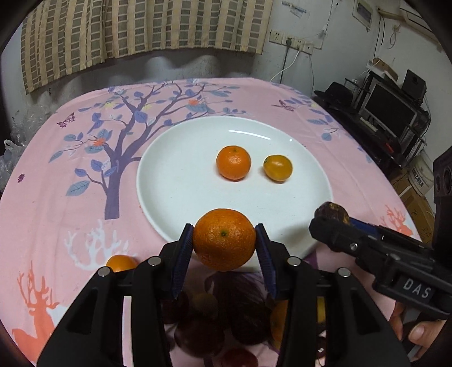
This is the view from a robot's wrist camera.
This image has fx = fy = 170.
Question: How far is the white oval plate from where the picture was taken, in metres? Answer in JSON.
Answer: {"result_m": 0.221}

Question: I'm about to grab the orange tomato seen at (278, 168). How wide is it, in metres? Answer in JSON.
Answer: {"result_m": 0.042}

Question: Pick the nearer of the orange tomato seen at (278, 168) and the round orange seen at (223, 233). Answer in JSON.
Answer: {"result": "round orange"}

